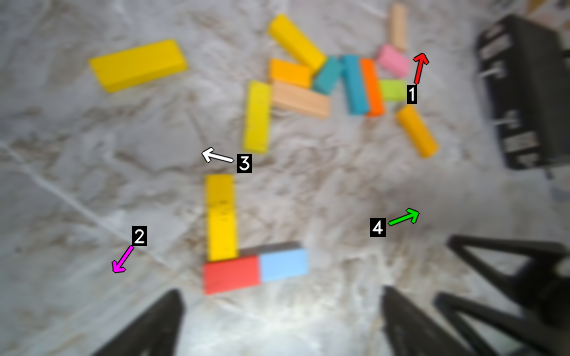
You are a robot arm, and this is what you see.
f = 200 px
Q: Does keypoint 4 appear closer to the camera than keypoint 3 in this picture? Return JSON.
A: {"estimate": false}
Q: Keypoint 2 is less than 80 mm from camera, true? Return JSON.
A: {"estimate": false}
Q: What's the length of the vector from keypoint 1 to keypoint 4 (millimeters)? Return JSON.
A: {"estimate_mm": 299}
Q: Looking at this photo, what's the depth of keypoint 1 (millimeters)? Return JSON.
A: {"estimate_mm": 397}
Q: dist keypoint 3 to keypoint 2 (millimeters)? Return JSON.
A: {"estimate_mm": 144}
